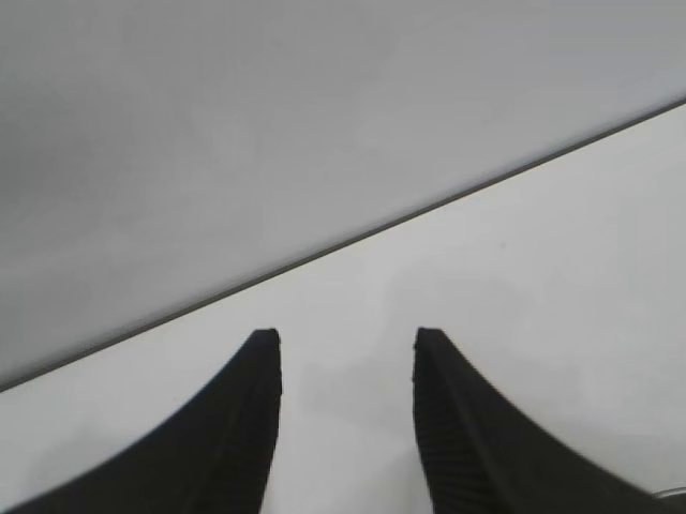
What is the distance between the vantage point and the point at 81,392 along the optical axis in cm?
33.7

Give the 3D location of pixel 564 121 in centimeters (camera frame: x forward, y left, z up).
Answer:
(47.3, -17.6, 10.1)

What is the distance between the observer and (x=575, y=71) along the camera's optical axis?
414 mm

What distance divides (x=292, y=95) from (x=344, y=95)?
1.33 inches

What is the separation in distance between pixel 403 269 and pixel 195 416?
33.7 centimetres

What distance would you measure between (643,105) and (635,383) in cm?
27.0

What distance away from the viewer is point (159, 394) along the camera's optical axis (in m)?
0.341

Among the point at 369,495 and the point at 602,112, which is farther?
the point at 602,112

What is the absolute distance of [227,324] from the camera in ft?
1.229

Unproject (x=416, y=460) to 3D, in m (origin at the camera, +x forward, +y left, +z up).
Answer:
(0.345, -0.041, -0.129)

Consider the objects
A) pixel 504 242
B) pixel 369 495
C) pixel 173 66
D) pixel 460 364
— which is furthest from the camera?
pixel 504 242

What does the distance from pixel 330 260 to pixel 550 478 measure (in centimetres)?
34.7

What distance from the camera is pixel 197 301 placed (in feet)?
1.315

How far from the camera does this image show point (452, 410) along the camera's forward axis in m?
0.095

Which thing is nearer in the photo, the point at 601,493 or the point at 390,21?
the point at 601,493

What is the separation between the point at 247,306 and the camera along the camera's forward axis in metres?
0.386

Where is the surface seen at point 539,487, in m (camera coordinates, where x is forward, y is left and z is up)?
(0.071, -0.023, -0.030)

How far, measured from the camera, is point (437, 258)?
0.429 meters

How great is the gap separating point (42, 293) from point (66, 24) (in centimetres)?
17.0

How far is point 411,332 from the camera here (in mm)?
394

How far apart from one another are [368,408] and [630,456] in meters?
0.155

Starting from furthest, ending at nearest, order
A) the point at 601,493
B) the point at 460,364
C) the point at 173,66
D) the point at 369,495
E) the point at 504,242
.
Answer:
the point at 504,242 → the point at 369,495 → the point at 173,66 → the point at 460,364 → the point at 601,493
